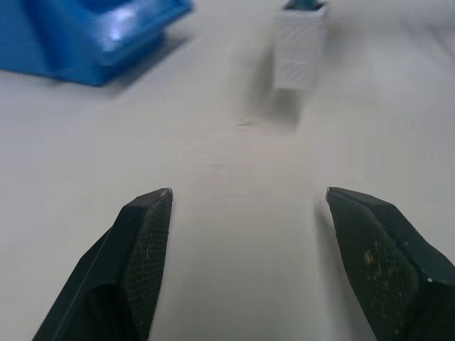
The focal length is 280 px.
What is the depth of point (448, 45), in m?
0.228
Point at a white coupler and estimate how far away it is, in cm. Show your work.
Location: (301, 44)
Opposite edges: (274, 42), (322, 47)
Size in the image = sqrt((322 - 274)**2 + (47 - 42)**2) = 48 px
Physical size ~ 2.2 cm
Depth = focal length * physical size / size in the image = 280 * 2.2 / 48 = 12.8 cm
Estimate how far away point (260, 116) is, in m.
0.157
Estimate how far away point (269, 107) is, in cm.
16.4
